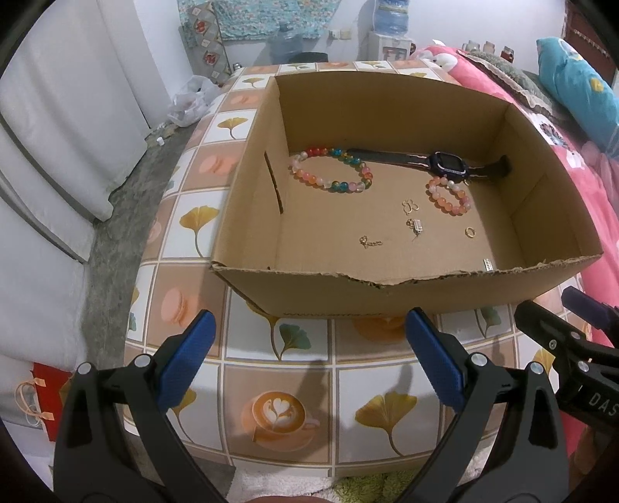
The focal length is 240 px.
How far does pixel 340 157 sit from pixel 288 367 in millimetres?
242

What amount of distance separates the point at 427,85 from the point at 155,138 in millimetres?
1671

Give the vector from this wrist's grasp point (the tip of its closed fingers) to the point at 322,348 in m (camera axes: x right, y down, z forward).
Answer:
(0.010, 0.050, 0.053)

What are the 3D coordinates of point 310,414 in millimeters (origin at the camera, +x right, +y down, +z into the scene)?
(0, 136, 158)

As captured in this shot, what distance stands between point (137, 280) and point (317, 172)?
10.18 inches

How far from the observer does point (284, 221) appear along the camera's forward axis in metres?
0.244

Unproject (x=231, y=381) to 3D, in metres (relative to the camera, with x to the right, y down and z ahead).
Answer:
(-0.069, 0.117, 0.173)

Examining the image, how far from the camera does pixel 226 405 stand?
0.163 metres

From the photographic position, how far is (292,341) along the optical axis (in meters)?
0.189

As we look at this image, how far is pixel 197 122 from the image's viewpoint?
49.25 inches

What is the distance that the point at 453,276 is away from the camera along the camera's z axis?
9.3 centimetres

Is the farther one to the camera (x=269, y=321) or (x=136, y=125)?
(x=136, y=125)

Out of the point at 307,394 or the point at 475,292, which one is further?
the point at 307,394

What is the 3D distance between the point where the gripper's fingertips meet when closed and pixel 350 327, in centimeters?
7.6

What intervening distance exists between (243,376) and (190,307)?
0.085m

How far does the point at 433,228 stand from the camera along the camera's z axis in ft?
0.746

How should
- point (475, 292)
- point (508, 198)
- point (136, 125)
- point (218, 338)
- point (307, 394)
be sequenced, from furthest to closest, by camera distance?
1. point (136, 125)
2. point (508, 198)
3. point (218, 338)
4. point (307, 394)
5. point (475, 292)

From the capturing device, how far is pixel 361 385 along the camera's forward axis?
0.546 ft

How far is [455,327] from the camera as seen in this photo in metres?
0.179

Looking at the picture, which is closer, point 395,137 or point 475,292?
point 475,292

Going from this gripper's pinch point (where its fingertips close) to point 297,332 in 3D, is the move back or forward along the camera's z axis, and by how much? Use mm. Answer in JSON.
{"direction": "forward", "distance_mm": 61}

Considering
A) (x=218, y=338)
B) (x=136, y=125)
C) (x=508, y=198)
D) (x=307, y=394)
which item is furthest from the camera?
(x=136, y=125)

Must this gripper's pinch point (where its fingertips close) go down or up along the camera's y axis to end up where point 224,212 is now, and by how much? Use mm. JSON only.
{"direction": "up", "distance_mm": 52}

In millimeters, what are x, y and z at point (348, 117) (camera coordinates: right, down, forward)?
(43, -151, 247)

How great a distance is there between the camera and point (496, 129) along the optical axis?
0.711 feet

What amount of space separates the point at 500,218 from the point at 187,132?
1564mm
